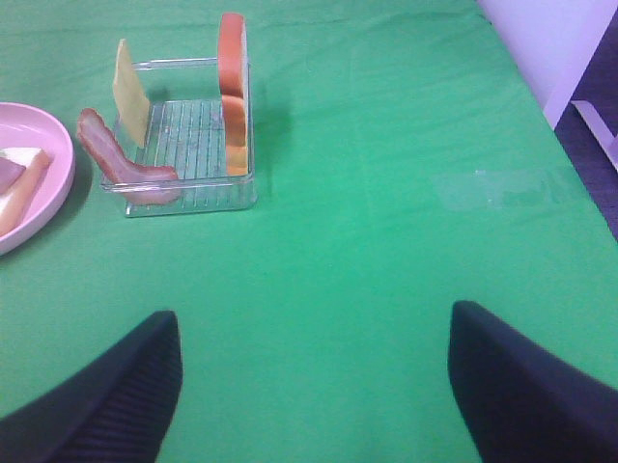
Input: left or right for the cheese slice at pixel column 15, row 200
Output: left
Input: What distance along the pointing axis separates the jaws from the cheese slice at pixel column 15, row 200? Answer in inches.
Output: Roughly 12.7 inches.
